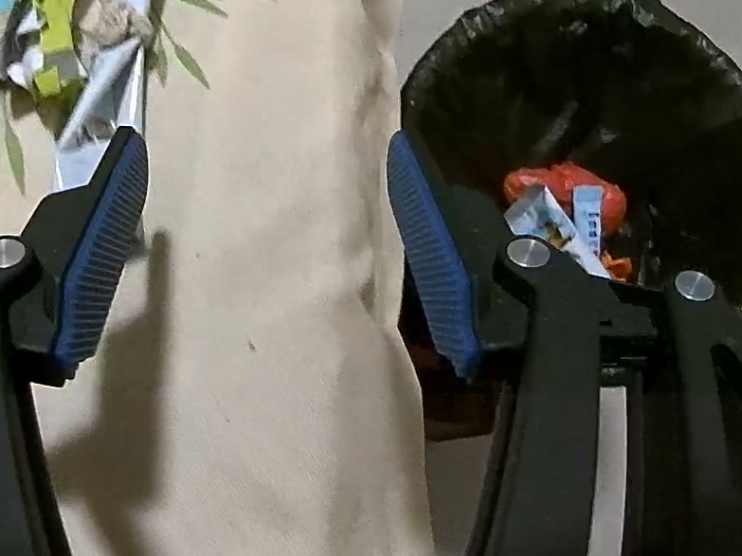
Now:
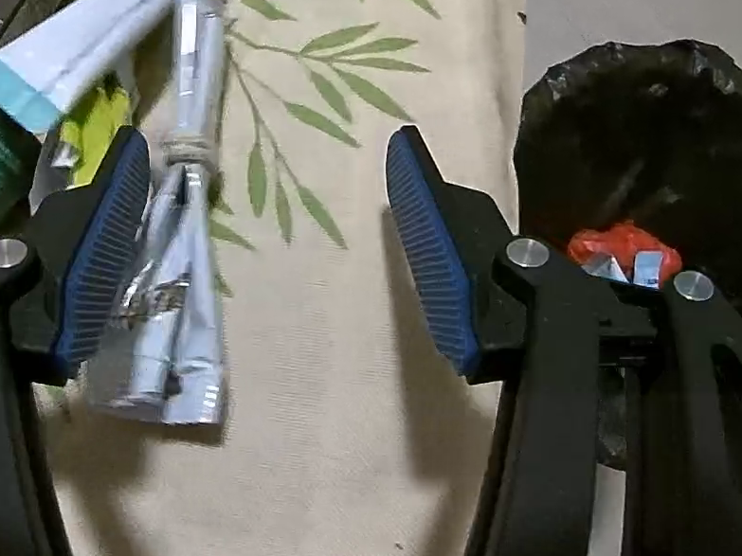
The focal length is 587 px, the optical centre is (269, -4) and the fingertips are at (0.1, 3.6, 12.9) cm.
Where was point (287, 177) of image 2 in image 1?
[169, 43]
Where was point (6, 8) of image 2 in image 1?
out of view
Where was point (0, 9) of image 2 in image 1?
out of view
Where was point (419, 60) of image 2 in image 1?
out of view
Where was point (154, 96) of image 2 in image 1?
out of view
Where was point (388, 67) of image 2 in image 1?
out of view
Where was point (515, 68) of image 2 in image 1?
out of view
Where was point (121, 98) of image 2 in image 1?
out of view
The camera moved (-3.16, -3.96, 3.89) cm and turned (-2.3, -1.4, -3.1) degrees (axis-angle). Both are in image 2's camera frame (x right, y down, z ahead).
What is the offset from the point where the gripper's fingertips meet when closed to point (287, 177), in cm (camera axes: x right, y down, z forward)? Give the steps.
Match in image 1: (169, 43)
Lens distortion: small
Without the rotation = (169, 43) rotated by (2.3, 1.4, 3.1) degrees = (182, 14)
Disparity in y = 14 − 177 = -163 px
Pixels from centre = 14 − (-4) = 18 px
Depth = (focal length × move down − pixels from centre × move ahead) / disparity = (587 × (-3.96) − 18 × 3.89) / (-163) = (-2324.52 − 70.02) / (-163) = -2394.54 / (-163) = 14.7 cm
Right of the camera ≈ 0.5 cm
Down from the camera ≈ 4.7 cm
From the fingertips = (right, down, depth) − fingertips = (0.5, 4.7, 14.7) − (0.1, 3.6, 12.9) = (0.4, 1.1, 1.8) cm
Would closing now pinch that exact spot? maybe
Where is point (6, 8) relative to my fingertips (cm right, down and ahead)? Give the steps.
Match in image 1: out of view, so can't triangulate
Depth by eye ≈ 14.9 cm
Right of the camera ≈ -7.2 cm
Down from the camera ≈ 0.3 cm
From the fingertips = (right, down, depth) − fingertips = (-7.2, 0.3, 14.9) − (0.1, 3.6, 12.9) = (-7.3, -3.3, 2.0) cm
Would closing now pinch that exact spot? no
